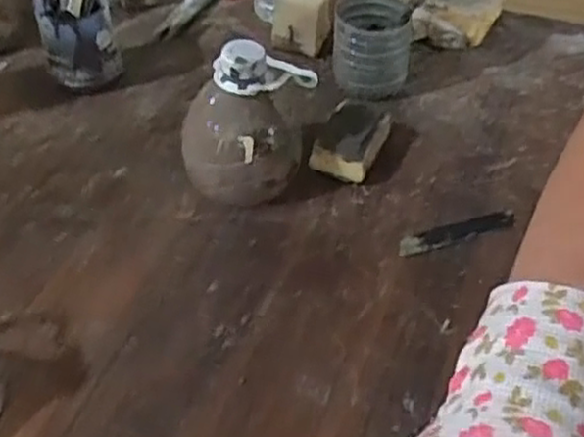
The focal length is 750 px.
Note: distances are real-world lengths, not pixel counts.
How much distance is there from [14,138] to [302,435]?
0.349 meters

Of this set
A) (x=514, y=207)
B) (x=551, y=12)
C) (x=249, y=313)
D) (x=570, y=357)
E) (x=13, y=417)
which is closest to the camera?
(x=570, y=357)

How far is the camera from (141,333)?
0.516 metres

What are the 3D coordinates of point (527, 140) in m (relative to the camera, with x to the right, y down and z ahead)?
(0.208, -0.068, 0.639)

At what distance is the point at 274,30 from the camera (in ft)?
2.367

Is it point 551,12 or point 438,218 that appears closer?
point 438,218

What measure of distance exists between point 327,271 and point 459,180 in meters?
0.150

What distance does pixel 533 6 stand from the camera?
1.309 meters

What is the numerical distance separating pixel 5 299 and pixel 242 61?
0.748 feet

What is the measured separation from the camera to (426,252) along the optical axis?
558mm

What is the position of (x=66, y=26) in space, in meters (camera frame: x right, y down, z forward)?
(-0.184, -0.158, 0.627)

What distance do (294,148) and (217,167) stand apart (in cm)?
5.9

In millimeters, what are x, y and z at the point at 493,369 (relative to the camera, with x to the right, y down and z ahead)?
(71, 53, 263)

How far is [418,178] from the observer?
24.20 inches

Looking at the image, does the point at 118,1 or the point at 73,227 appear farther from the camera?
the point at 118,1

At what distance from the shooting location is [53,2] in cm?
65.9

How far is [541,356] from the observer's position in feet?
0.845

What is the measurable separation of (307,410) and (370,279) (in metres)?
0.113

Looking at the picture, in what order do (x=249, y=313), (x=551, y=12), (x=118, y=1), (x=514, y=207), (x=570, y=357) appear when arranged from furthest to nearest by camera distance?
(x=551, y=12)
(x=118, y=1)
(x=514, y=207)
(x=249, y=313)
(x=570, y=357)

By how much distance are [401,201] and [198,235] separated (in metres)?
0.163

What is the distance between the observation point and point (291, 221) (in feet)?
1.899

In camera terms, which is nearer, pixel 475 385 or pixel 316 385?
pixel 475 385

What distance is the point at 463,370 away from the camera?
0.279m
